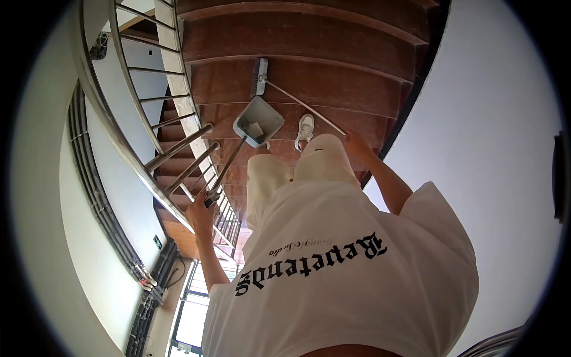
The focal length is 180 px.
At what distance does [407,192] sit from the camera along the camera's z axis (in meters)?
0.440

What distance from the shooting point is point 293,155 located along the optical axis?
176.1 centimetres

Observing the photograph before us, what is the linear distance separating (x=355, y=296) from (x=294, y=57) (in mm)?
1142

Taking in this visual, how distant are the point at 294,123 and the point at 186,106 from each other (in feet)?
2.927

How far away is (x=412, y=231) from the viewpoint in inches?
9.27

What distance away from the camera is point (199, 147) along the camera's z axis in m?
1.532

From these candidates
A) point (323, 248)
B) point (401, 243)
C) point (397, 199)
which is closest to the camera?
point (401, 243)

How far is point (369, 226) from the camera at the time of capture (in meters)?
0.283

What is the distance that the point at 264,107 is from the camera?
115.6 centimetres

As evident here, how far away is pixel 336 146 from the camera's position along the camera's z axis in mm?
745

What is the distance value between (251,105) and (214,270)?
1.058 metres

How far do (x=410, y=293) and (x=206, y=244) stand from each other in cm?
50.4

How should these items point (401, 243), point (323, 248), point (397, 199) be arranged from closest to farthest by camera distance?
1. point (401, 243)
2. point (323, 248)
3. point (397, 199)

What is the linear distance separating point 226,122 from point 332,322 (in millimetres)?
1611

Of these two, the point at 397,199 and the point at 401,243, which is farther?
the point at 397,199

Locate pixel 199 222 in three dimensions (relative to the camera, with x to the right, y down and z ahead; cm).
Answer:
(-25.9, 12.8, 47.3)

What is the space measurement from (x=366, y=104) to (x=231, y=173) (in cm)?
173.2

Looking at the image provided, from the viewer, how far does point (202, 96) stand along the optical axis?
117.6cm

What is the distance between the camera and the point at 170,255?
3.654m

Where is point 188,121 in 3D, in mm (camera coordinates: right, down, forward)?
(-854, -478, 1331)

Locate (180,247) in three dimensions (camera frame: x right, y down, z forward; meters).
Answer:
(-2.784, 1.803, 3.847)

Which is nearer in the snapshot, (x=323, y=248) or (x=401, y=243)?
(x=401, y=243)
